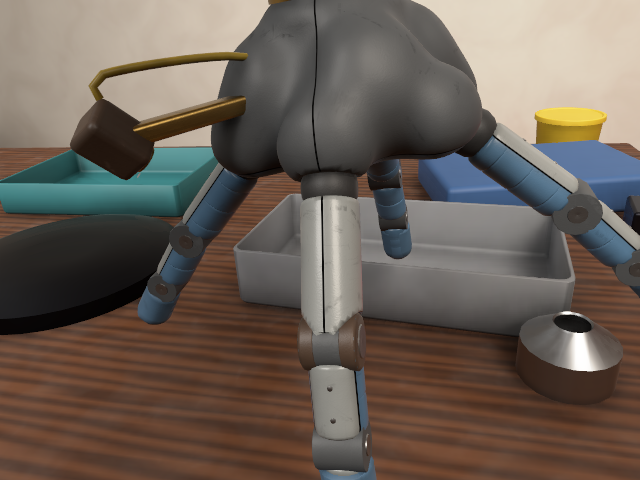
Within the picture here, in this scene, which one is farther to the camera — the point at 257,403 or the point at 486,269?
the point at 486,269

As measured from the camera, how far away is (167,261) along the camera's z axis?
0.306m

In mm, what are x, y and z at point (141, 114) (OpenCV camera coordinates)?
(-1317, -926, 3801)

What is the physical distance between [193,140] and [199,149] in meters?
3.059

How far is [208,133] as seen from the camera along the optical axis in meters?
3.763

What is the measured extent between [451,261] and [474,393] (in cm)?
20.3

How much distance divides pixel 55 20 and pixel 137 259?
3820 mm

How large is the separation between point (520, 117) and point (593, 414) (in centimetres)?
327.3

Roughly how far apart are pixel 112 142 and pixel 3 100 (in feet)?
15.038

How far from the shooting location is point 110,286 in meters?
0.519

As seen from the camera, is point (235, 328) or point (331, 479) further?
point (235, 328)

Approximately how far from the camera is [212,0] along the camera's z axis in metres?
3.362

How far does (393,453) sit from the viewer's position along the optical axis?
0.335 meters

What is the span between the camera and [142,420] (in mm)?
375

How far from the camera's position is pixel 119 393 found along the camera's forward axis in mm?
404

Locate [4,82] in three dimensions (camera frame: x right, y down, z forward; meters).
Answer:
(-2.392, -1.194, 3.907)

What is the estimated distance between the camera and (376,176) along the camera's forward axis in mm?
343

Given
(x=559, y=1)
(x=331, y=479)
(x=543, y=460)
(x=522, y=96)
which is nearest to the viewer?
(x=331, y=479)

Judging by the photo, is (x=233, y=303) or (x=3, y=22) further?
(x=3, y=22)

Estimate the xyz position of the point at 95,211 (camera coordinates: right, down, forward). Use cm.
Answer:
(-32.9, -4.2, 75.6)

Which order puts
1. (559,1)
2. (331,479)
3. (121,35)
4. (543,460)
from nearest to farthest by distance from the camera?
(331,479), (543,460), (559,1), (121,35)

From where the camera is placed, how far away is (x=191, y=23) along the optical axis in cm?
345.1

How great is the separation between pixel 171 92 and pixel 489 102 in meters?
2.188
